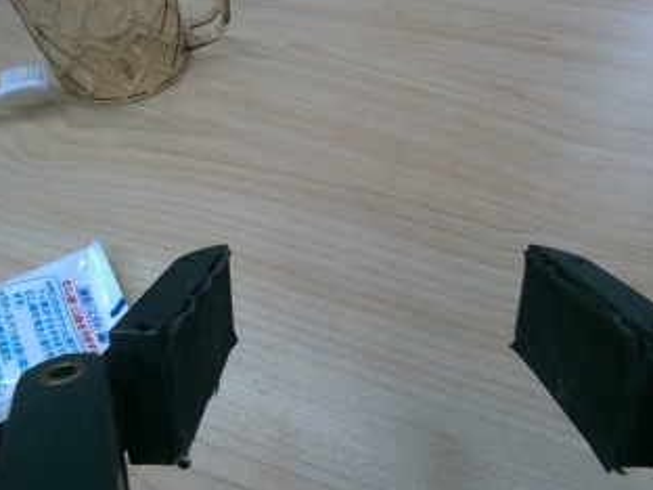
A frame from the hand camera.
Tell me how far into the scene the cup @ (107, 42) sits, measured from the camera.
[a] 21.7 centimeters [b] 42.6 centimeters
a

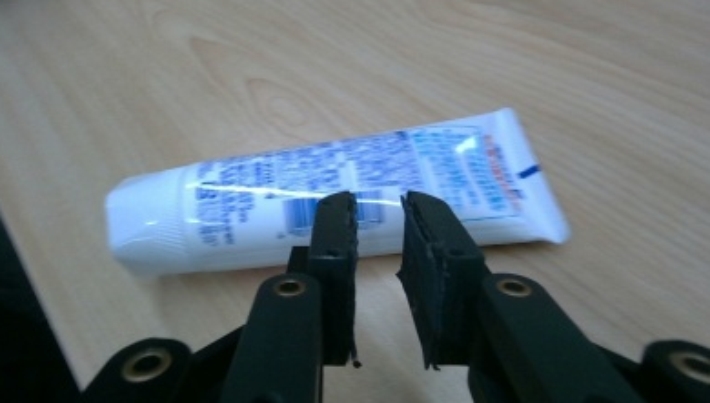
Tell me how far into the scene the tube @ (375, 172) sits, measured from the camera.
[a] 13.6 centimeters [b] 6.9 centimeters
a

